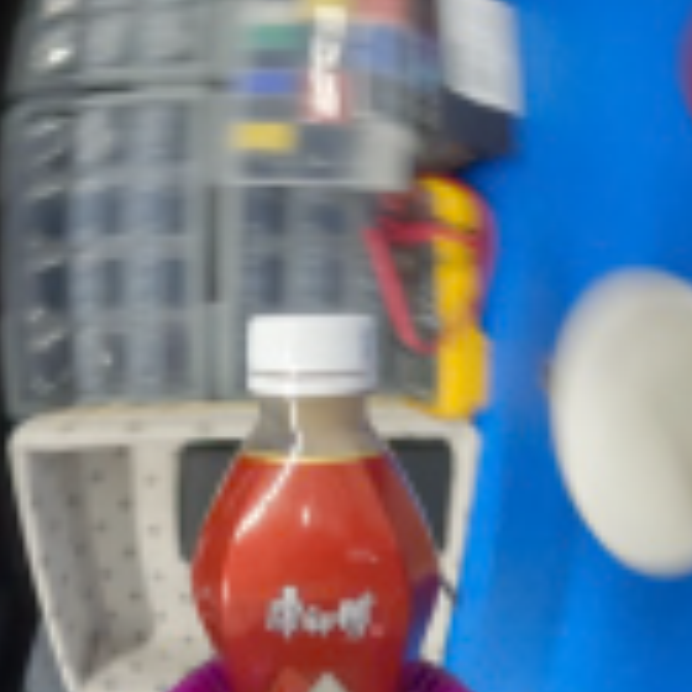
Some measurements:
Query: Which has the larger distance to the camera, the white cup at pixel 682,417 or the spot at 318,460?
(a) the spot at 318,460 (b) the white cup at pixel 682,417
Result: (b)
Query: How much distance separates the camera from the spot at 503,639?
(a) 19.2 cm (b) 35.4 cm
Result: (b)
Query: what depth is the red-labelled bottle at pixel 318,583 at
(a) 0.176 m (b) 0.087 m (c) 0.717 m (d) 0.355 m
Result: (b)
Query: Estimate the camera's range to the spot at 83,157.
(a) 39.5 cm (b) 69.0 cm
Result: (a)
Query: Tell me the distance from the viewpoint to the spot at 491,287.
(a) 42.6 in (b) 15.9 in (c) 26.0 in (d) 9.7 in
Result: (b)
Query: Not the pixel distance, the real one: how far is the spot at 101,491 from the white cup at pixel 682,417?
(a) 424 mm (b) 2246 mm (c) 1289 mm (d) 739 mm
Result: (a)
